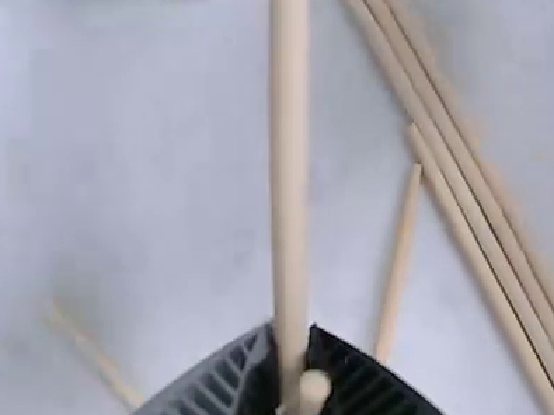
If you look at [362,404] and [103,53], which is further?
[103,53]

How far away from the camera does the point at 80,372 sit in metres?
0.28

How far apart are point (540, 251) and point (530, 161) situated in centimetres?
3.6

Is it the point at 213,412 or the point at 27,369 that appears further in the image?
the point at 27,369

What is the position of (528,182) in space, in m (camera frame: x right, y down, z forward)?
(0.101, -0.010, 0.249)

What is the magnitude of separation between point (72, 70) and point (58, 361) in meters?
0.12

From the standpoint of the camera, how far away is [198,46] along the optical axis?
0.875 feet

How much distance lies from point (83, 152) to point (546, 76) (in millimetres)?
192

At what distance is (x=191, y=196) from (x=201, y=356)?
0.07 metres

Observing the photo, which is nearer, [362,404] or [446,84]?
[362,404]

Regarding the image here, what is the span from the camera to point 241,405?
0.345ft

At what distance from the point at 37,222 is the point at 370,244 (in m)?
0.14

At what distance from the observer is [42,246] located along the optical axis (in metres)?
0.28

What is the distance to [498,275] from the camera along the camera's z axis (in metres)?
0.25

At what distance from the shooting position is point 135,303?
273 millimetres

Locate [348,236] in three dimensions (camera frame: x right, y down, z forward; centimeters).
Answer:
(2.9, 1.2, 25.9)

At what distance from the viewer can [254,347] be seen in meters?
0.12

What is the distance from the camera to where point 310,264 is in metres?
0.26

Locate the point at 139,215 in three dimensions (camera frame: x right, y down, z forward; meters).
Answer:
(-0.058, 0.003, 0.272)

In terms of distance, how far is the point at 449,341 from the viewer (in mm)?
253

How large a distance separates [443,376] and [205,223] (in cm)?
11.7
